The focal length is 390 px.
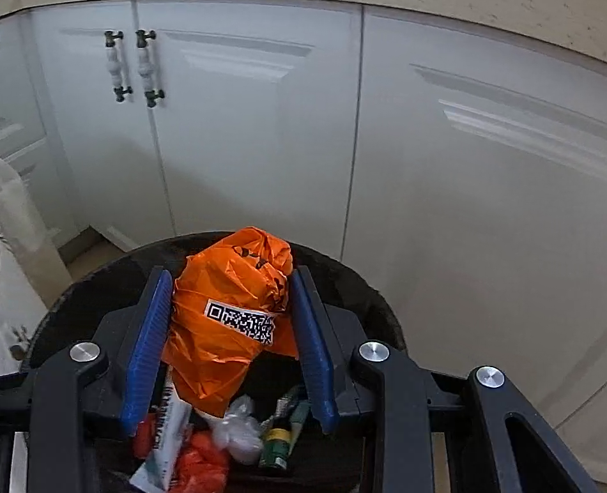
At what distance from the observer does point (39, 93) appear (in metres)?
0.702

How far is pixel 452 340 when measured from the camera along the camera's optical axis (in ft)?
1.638

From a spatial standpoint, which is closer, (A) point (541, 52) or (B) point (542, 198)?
(A) point (541, 52)

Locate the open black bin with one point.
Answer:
(365, 311)

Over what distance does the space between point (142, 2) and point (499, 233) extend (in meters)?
0.529

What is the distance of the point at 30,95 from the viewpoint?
68.5 centimetres

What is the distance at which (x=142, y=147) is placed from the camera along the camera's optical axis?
628 millimetres

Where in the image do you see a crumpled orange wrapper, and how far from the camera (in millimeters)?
(230, 311), 107 millimeters

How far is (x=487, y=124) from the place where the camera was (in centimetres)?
32.3

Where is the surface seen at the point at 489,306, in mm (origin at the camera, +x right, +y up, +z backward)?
(225, -79, -437)

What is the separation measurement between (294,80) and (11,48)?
67.2cm

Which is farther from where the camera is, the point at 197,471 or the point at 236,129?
the point at 236,129

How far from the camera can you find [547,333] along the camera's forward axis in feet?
1.336

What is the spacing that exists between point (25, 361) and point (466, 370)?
524mm

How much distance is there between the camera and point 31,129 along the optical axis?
0.728 meters

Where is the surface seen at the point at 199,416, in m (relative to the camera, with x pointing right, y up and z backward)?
(-0.089, -0.162, -0.338)

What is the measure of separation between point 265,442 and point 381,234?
0.268 metres

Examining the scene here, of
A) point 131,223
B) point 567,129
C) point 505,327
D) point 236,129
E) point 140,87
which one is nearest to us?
point 567,129

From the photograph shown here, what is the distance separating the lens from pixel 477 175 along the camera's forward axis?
360mm
